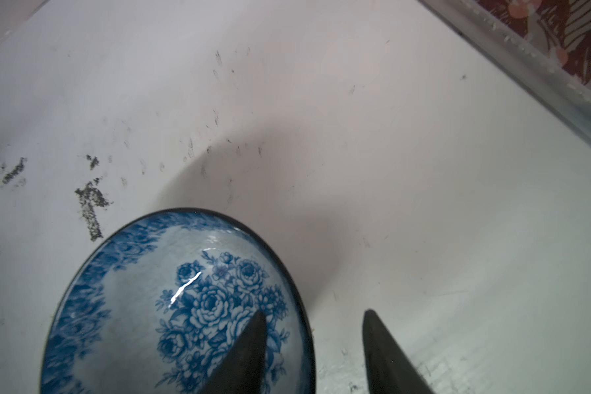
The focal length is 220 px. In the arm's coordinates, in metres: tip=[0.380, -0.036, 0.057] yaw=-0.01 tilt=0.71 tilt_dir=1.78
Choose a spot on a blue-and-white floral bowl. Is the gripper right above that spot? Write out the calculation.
Blue-and-white floral bowl: at (165, 294)
Where the gripper would land: (324, 300)
Gap right in the image ≈ -0.089 m
Gap up in the image ≈ 0.004 m
Image right, in the arm's axes = (cos(yaw), sin(yaw)) = (cos(-0.01), sin(-0.01)) = (1.000, -0.010)
Image up, in the arm's axes = (-sin(yaw), cos(yaw)) = (0.010, 1.000)
Move = gap right × image right + gap up × image up = -0.089 × (1.000, -0.010) + 0.004 × (0.010, 1.000) = (-0.089, 0.005) m
Target = tip + move = (0.380, -0.036) + (-0.089, 0.005) = (0.291, -0.031) m
Distance to move = √((-0.089)² + 0.005²) = 0.089 m
Lined up (within 0.02 m)? 0.089 ≥ 0.02, so no
